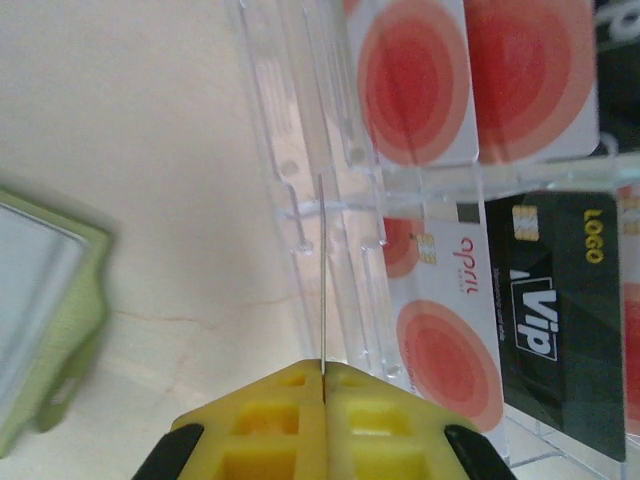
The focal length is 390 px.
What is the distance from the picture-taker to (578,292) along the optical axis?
4.59 inches

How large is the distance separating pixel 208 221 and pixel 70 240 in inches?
2.19

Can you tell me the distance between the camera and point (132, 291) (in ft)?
0.555

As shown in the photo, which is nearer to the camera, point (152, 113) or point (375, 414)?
point (375, 414)

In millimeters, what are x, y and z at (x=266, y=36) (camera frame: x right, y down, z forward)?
(-22, -85, 164)

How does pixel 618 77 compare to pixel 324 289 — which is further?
pixel 324 289

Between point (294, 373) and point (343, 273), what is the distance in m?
0.110

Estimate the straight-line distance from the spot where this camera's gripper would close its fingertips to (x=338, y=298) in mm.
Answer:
99

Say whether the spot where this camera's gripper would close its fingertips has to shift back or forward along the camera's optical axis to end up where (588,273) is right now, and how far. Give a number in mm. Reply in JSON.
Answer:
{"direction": "forward", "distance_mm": 19}

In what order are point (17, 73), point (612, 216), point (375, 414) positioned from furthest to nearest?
point (17, 73) > point (612, 216) > point (375, 414)

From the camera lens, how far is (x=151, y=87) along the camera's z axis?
15.7cm

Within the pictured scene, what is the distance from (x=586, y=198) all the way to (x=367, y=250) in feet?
0.327

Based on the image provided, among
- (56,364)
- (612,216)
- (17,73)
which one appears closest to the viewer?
(612,216)

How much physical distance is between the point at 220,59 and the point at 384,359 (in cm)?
16.3

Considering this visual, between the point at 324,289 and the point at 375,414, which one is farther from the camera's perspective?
the point at 324,289

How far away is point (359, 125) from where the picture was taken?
172 mm

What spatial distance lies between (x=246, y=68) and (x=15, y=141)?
9.4cm

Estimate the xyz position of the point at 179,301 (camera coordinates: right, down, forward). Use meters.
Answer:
(-0.062, 0.027, 0.175)

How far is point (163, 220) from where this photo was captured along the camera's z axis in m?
0.167

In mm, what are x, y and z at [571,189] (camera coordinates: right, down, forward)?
(71, -14, 109)

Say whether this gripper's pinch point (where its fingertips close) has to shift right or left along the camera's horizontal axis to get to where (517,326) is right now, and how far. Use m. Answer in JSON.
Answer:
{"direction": "right", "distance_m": 0.069}

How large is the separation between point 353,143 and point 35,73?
129 millimetres

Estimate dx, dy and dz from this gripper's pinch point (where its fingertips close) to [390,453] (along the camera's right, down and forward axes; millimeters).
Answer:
(10, -2, -35)

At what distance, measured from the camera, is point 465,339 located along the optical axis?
14.9cm

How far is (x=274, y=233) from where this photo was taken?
0.179 metres

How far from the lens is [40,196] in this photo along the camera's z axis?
0.155 m

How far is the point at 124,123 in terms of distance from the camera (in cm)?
15.7
